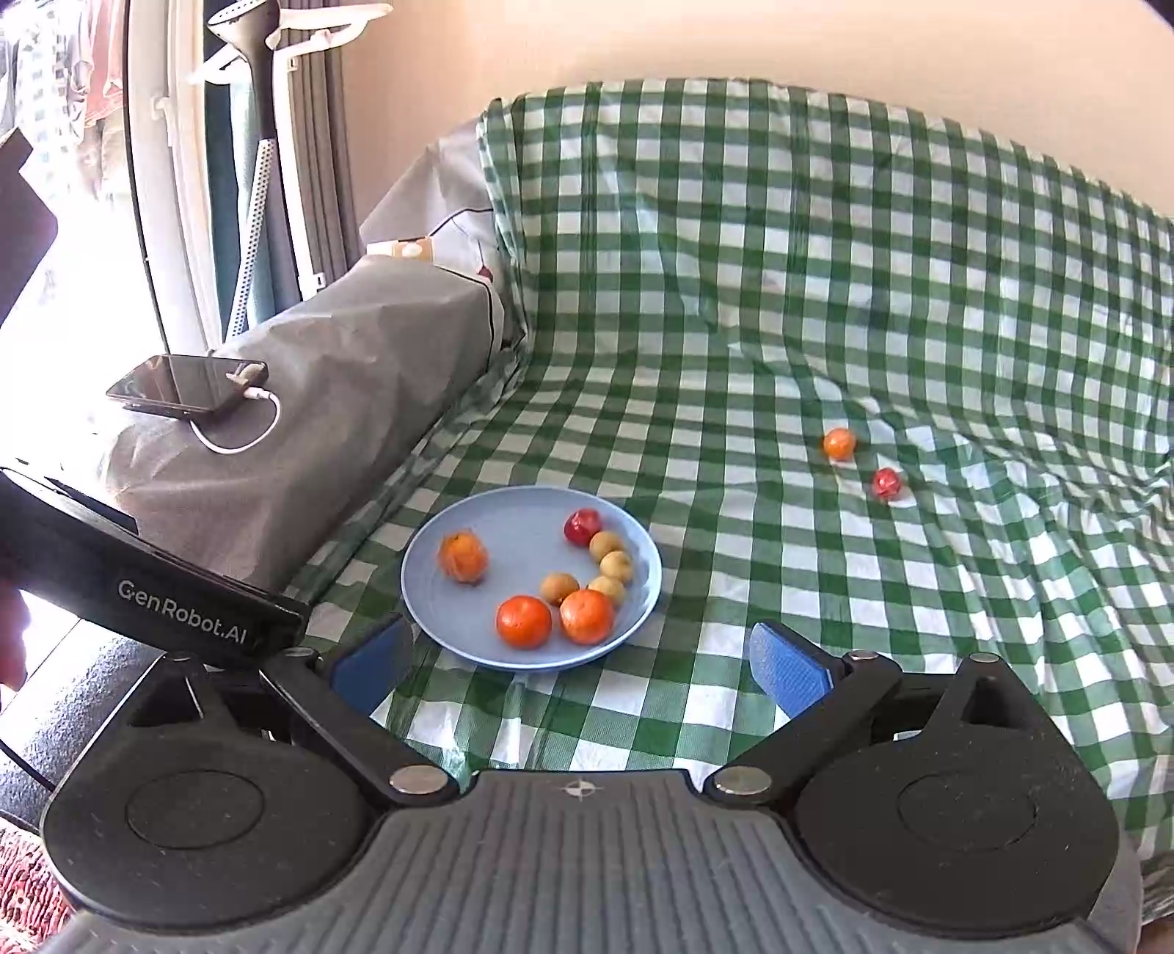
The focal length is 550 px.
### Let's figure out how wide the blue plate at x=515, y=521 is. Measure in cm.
19.8

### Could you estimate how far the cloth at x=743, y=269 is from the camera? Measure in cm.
67.9

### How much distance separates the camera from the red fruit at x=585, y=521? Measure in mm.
455

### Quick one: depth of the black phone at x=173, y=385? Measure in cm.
34.8

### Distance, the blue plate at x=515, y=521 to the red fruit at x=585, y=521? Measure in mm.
66

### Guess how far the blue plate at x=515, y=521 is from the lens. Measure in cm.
47.9

